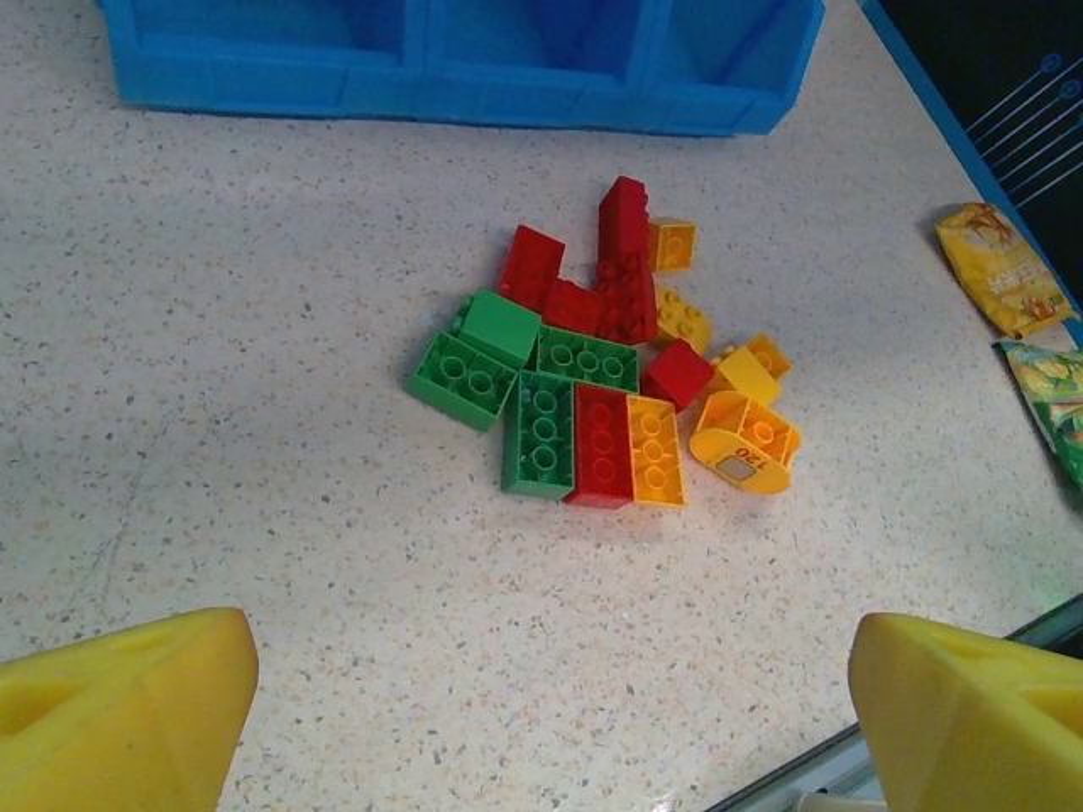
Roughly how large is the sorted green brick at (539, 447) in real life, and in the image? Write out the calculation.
Actual size: about 6.7 cm
Edge pixels: (537, 497), (544, 373)
Apparent size = sqrt((544 - 537)^2 + (497 - 373)^2) = 124 px
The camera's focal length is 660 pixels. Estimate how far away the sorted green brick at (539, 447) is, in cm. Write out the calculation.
Depth = focal length * actual size / apparent size = 660 * 6.7 / 124 = 35.7 cm
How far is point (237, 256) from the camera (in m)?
0.342
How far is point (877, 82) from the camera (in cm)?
71.3
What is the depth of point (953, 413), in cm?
51.8
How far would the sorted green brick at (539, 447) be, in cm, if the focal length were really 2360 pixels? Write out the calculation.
Depth = focal length * actual size / apparent size = 2360 * 6.7 / 124 = 127.5 cm
